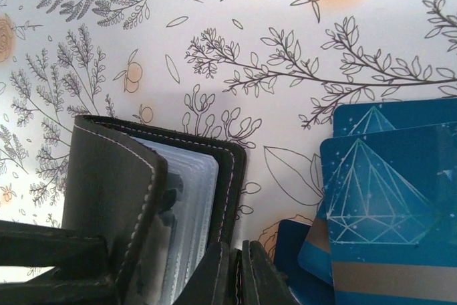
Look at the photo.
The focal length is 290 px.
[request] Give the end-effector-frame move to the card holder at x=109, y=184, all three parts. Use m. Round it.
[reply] I'd say 0.04 m left, 0.02 m up and 0.01 m forward.
